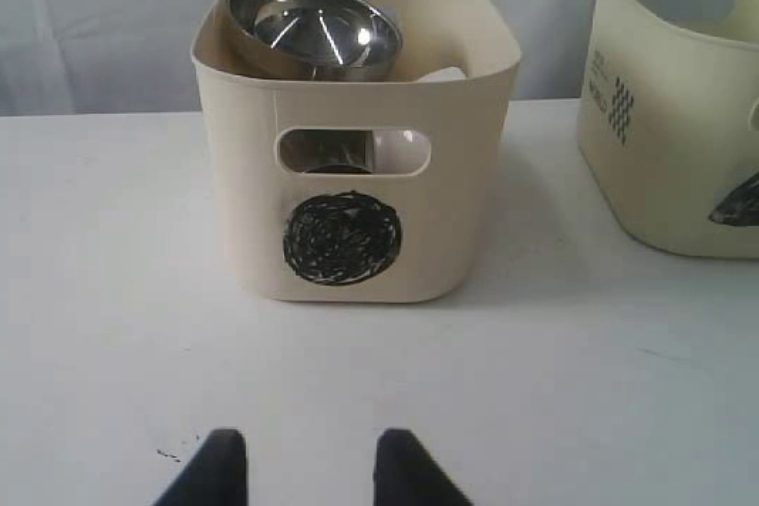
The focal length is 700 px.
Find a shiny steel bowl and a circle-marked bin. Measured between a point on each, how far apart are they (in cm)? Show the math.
Shiny steel bowl: pixel (293, 31), depth ≈ 47.9 cm
Circle-marked bin: pixel (384, 238), depth ≈ 37.9 cm
Offset in the image plane ≈ 15.6 cm
Depth offset = 47.9 - 37.9 = 10.0 cm
Total distance = √(offset in the image plane² + depth offset²) = √(15.6² + 10.0²) = 18.5 cm
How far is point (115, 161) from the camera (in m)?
0.61
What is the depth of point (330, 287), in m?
0.40
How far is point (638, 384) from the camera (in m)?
0.37
